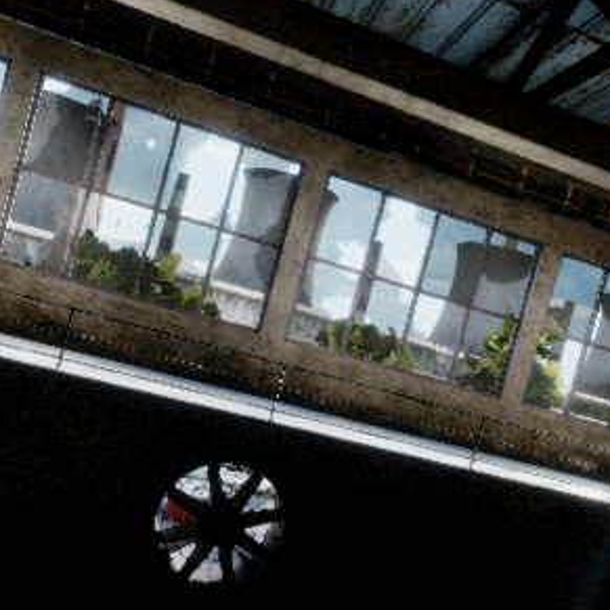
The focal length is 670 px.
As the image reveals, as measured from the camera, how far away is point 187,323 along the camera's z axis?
32.1 feet

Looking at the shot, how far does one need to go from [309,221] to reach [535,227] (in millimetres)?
3730

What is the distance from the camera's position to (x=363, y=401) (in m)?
10.3

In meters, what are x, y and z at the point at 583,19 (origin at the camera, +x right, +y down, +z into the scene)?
(3.32, -3.30, 8.21)

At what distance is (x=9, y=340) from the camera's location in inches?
342

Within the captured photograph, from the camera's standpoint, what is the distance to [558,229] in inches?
431

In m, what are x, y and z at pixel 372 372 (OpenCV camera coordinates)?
(1.06, 1.10, 10.32)

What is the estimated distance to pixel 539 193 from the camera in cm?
1079

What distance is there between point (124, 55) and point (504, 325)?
73.5ft

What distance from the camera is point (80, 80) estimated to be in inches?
377

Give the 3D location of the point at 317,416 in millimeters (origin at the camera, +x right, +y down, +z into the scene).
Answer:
(201, 1650, 9516)

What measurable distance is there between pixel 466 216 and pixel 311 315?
1744 inches

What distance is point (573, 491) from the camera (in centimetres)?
851

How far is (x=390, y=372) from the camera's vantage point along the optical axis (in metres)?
10.4

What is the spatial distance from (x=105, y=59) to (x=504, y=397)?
25.3 feet

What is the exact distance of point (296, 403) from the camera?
33.1ft
